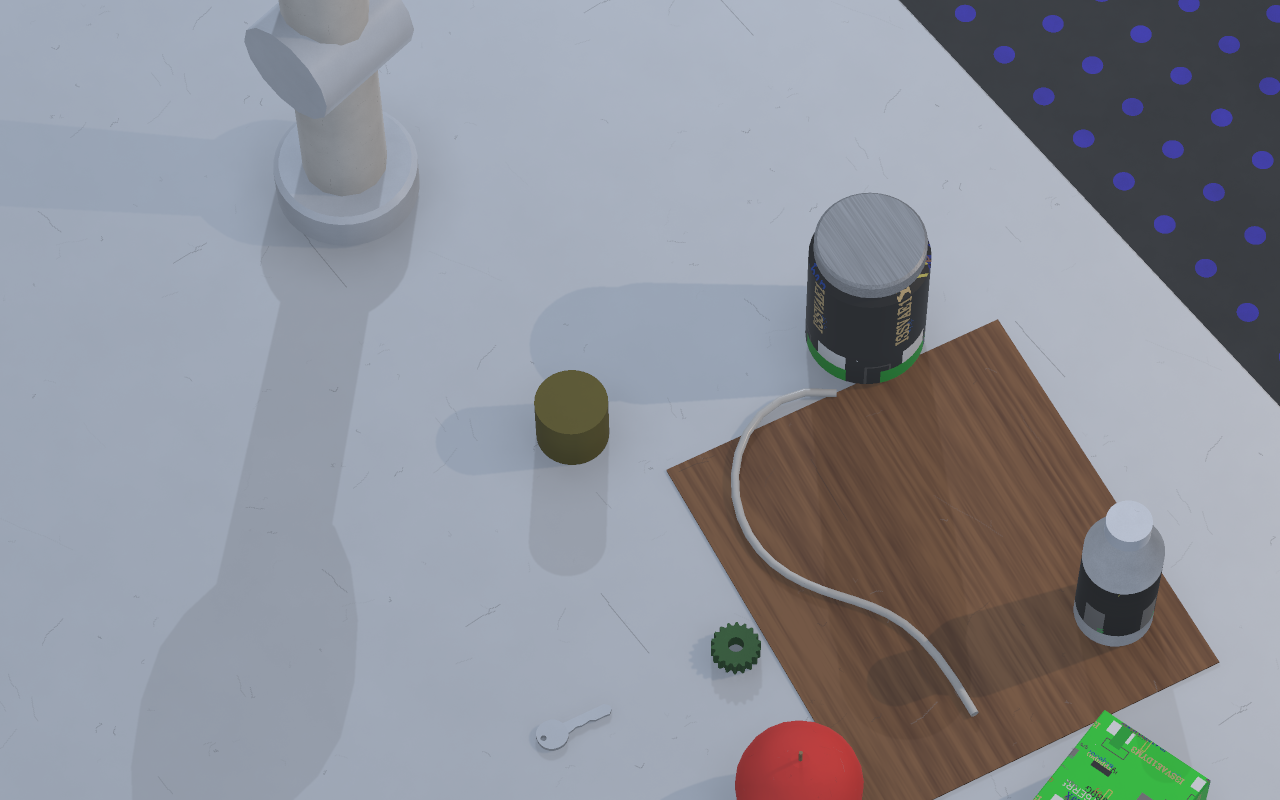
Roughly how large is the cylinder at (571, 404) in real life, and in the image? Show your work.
True span ≈ 6.3 cm
Endpoints: (571, 370), (571, 464)
Span in the image = 464 − 370 = 94 px
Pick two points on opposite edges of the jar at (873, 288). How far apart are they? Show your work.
True span ≈ 8.1 cm
Endpoints: (807, 285), (928, 291)
Span in the image = √((928 − 807)² + (291 − 285)²) = 121 px
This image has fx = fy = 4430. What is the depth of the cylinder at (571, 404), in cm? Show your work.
Depth = focal length × true span ÷ span in the image = 4430 × 6.3 ÷ 94 = 296.9 cm
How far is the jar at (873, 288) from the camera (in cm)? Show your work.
Depth = focal length × true span ÷ span in the image = 4430 × 8.1 ÷ 121 = 296.6 cm
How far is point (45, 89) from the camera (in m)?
3.140
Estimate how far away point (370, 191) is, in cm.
305.2
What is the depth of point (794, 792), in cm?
278.3
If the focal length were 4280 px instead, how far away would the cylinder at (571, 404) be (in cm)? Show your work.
Depth = focal length × true span ÷ span in the image = 4280 × 6.3 ÷ 94 = 286.9 cm
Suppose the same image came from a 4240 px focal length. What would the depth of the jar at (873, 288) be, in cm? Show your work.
Depth = focal length × true span ÷ span in the image = 4240 × 8.1 ÷ 121 = 283.8 cm
